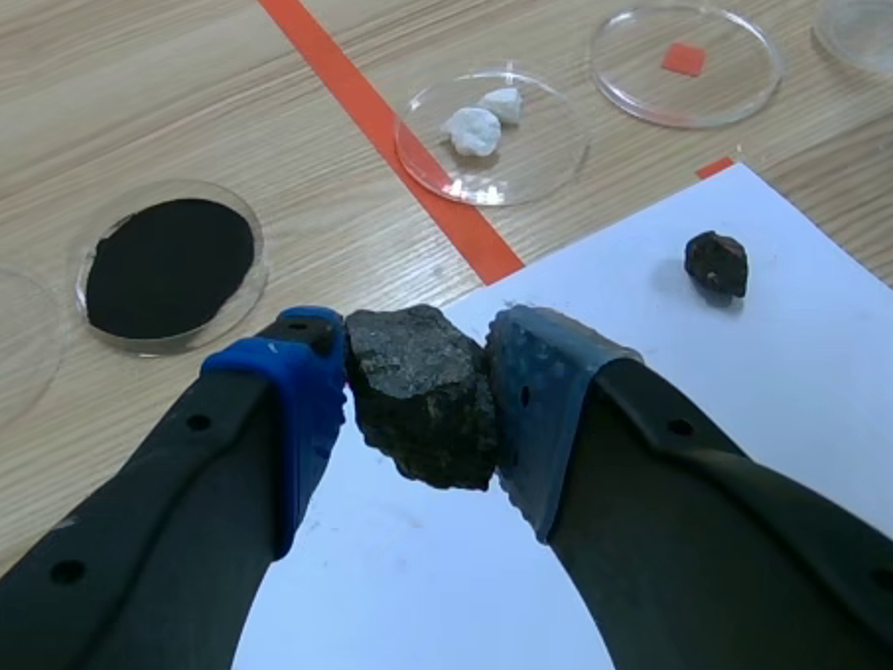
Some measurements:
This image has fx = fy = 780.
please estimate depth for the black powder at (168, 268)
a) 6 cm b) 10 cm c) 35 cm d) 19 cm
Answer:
c
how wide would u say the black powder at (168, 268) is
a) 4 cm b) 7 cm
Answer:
b
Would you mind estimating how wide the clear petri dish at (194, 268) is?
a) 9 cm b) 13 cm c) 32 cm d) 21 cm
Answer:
a
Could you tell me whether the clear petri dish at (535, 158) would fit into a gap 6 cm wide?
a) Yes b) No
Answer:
b
